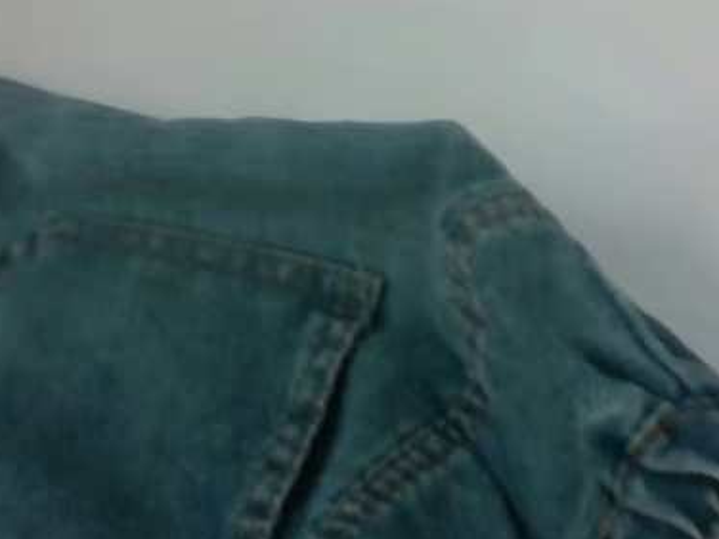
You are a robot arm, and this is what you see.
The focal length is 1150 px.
Tell me the distance between the camera and the surface at [666, 199]. (Unit: cm) approximately 28.0 centimetres
Tell me the distance between the camera and the surface at [136, 77]. (Unit: cm) approximately 34.8 centimetres
Tell me the distance between the camera and the surface at [73, 102]. (Unit: cm) approximately 34.5 centimetres
Tell me the distance between the camera and the surface at [308, 0]. (Unit: cm) approximately 34.3 centimetres
Tell me the distance between the camera and the surface at [283, 77]. (Unit: cm) approximately 33.2 centimetres
Tell me the distance between the camera and the surface at [563, 88]. (Unit: cm) approximately 30.3 centimetres
